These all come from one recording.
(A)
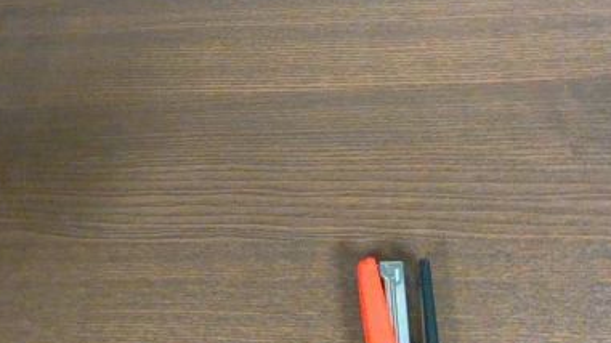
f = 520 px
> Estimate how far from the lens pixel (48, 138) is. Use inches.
14.8 in.
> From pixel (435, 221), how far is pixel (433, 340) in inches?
2.9 in.
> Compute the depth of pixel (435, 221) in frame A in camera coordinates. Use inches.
12.3 in.
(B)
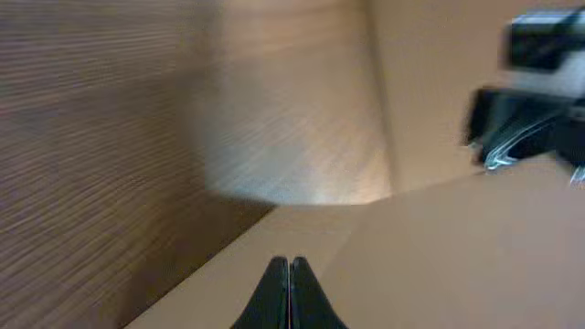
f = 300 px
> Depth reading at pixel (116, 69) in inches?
7.0 in.
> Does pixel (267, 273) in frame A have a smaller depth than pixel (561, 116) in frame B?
No.
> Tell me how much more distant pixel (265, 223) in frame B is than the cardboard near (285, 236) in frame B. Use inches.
1.7 in.
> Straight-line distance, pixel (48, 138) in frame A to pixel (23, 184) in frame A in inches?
1.5 in.
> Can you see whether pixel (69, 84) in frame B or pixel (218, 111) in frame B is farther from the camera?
Pixel (218, 111) in frame B.
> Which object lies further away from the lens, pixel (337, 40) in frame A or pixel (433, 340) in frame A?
Pixel (337, 40) in frame A.
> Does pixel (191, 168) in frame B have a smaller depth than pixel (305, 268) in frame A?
Yes.
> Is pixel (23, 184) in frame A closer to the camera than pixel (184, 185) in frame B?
No.
